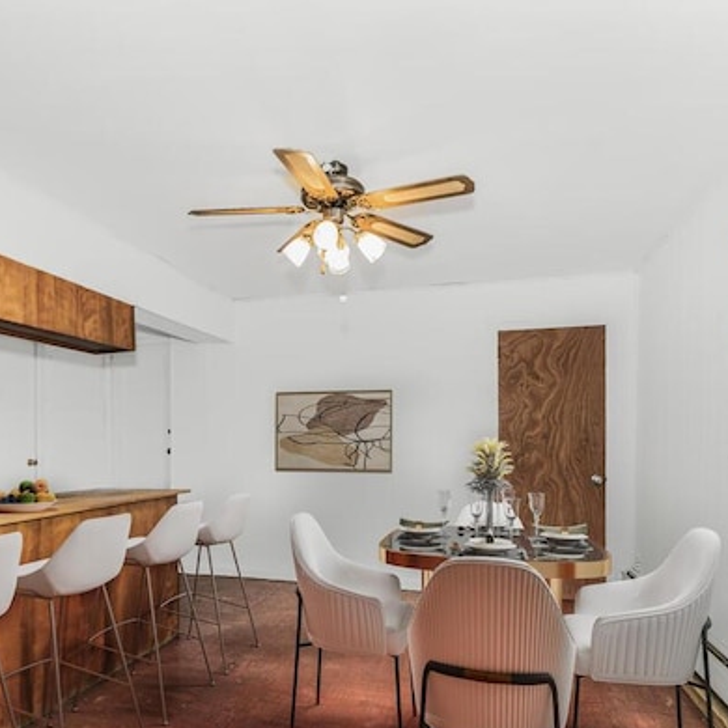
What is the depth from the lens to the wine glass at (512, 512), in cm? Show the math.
Edge pixels: (507, 490), (516, 535)
Real span across the line of sight ≈ 21.5 cm
Span in pixels = √((516 - 507)² + (535 - 490)²) = 46 px
Focal length ≈ 640 px
Distance = focal length × real span / span in pixels = 640 × 21.5 / 46 = 299.1 cm
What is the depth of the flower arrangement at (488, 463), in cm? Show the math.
Edge pixels: (490, 437), (490, 495)
Real span across the line of sight ≈ 25.8 cm
Span in pixels = 495 - 437 = 58 px
Distance = focal length × real span / span in pixels = 640 × 25.8 / 58 = 284.7 cm
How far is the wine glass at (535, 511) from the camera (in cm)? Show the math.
Edge pixels: (536, 491), (536, 536)
Real span across the line of sight ≈ 20.6 cm
Span in pixels = 536 - 491 = 45 px
Distance = focal length × real span / span in pixels = 640 × 20.6 / 45 = 293.0 cm
